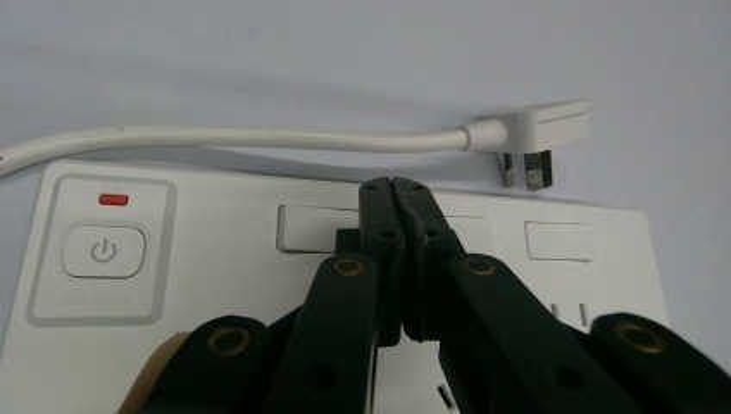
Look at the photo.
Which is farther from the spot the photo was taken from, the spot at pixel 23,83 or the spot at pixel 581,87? the spot at pixel 581,87
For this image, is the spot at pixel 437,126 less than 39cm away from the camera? yes
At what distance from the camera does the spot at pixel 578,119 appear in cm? around 14.3cm
